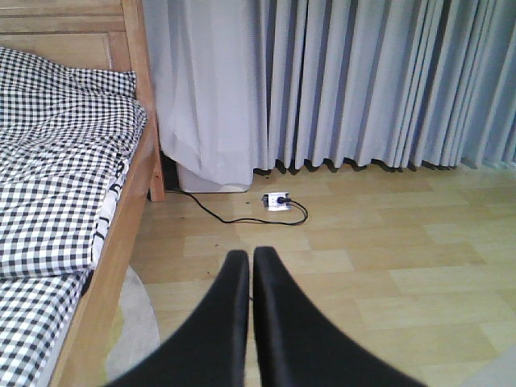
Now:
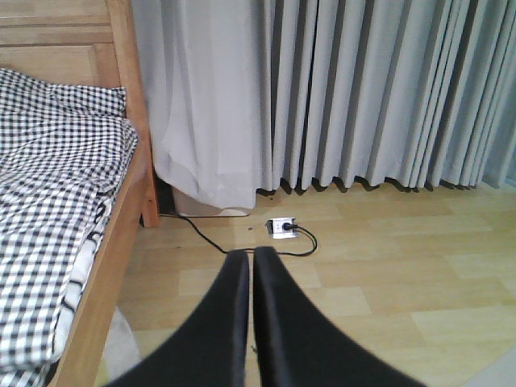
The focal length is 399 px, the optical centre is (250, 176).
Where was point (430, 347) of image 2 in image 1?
[405, 296]
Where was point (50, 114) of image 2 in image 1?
[70, 93]
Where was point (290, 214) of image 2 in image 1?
[284, 190]
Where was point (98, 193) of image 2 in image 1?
[118, 154]
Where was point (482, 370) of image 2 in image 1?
[449, 315]
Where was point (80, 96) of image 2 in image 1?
[95, 78]
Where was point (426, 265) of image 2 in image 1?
[405, 233]
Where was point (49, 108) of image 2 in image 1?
[69, 88]
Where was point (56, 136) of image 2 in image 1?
[76, 111]
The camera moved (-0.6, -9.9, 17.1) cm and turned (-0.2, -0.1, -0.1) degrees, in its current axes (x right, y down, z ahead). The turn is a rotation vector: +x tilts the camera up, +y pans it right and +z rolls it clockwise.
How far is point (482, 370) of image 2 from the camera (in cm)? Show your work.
Match in image 1: (449, 315)
Lens distortion: small
Corrected for the turn = (449, 315) rotated by (0.2, 0.1, 0.1) degrees = (449, 314)
Disparity in y = 314 - 370 = -56 px
Pixels from centre = 314 - 176 = 138 px
Depth = (focal length × move down - pixels from centre × move ahead) / disparity = (399 × (-9.9) - 138 × 17.1) / (-56) = (-3950.1 - 2359.8) / (-56) = -6309.9 / (-56) = 112.7 cm
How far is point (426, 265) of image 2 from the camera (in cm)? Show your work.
Match in image 1: (405, 233)
Lens distortion: small
Corrected for the turn = (405, 233) rotated by (0.2, 0.1, 0.1) degrees = (406, 232)
Disparity in y = 232 - 265 = -33 px
Pixels from centre = 232 - 176 = 56 px
Depth = (focal length × move down - pixels from centre × move ahead) / disparity = (399 × (-9.9) - 56 × 17.1) / (-33) = (-3950.1 - 957.6) / (-33) = -4907.7 / (-33) = 148.7 cm
